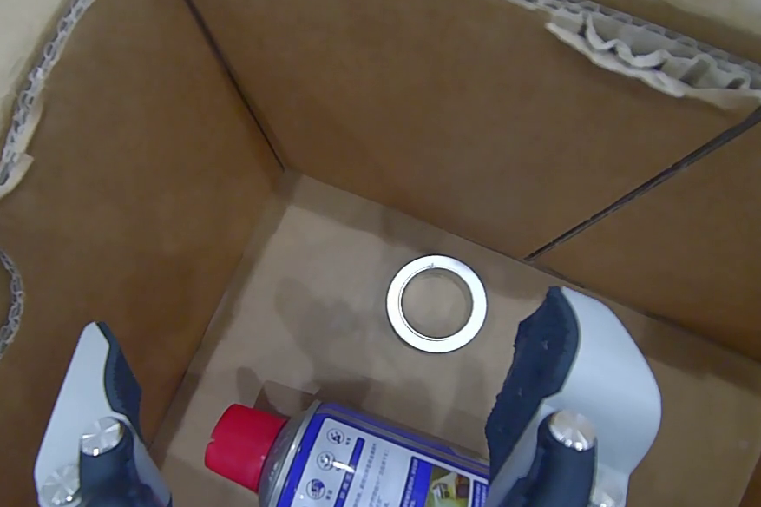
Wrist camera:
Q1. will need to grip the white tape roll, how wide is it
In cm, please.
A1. 5.2

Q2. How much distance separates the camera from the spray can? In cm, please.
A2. 15.5

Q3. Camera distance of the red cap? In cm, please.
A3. 17.9

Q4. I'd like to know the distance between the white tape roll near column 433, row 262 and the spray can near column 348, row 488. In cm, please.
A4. 12.1

